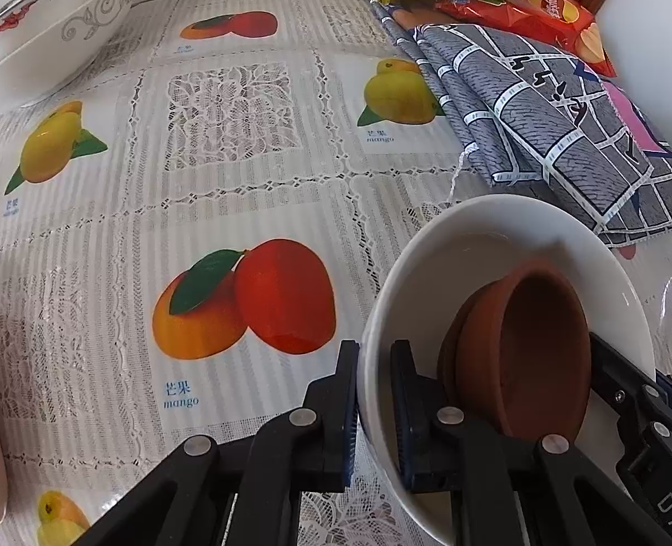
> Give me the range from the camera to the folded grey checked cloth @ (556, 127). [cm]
Roughly 14.0 cm
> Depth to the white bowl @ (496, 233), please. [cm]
Roughly 11.5 cm
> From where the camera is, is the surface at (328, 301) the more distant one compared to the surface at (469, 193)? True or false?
False
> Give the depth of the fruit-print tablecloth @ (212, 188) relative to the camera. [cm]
Roughly 16.6 cm
